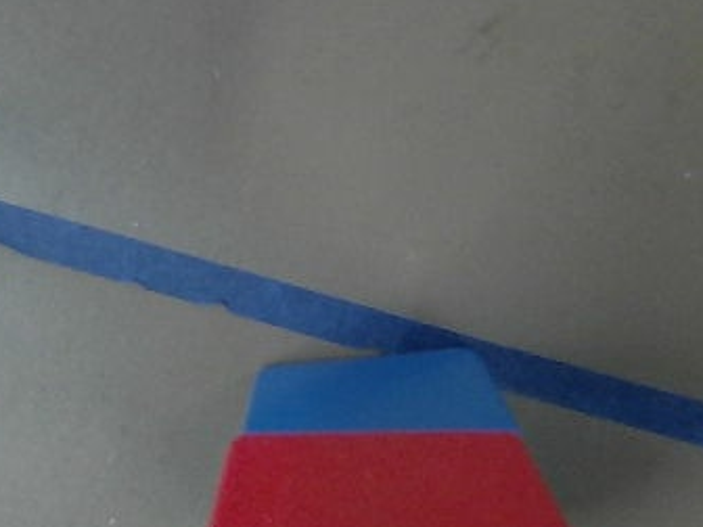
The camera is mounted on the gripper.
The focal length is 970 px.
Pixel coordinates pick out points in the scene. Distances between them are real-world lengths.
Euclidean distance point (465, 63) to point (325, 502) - 0.10 metres.
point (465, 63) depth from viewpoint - 0.20 metres.
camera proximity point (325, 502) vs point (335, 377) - Point (325, 502).
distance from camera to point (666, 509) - 0.22 metres.
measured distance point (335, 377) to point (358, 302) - 0.02 metres.
